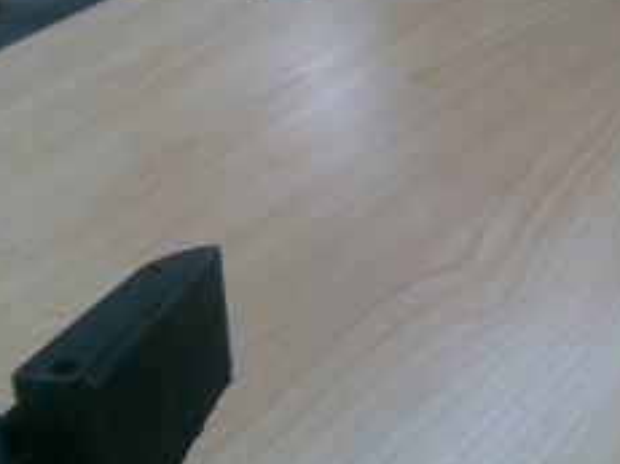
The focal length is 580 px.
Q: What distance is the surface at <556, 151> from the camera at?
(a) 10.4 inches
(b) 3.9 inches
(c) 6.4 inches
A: a
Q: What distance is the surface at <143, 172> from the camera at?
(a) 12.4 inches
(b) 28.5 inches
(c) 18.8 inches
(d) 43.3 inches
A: a
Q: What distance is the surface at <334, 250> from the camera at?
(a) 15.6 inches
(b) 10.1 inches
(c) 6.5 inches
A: b
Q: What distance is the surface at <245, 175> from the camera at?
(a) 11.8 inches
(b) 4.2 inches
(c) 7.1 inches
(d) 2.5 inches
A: a
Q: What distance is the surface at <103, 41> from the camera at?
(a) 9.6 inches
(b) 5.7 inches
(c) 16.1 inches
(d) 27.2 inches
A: c
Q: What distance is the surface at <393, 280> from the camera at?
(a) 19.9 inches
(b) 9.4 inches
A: b
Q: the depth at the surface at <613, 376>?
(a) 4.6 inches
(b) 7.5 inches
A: b
